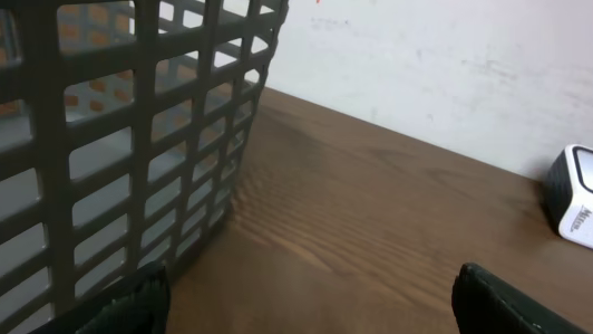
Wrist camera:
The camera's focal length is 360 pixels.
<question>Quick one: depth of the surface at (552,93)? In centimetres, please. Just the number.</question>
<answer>51.3</answer>
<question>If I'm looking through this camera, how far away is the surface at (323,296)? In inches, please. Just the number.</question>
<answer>12.1</answer>
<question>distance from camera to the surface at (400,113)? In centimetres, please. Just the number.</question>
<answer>60.6</answer>
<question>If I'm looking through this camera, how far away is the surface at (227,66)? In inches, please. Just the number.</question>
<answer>7.2</answer>
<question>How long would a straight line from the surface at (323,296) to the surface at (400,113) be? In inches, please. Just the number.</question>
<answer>15.4</answer>
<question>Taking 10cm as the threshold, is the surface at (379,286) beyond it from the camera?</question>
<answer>Yep</answer>
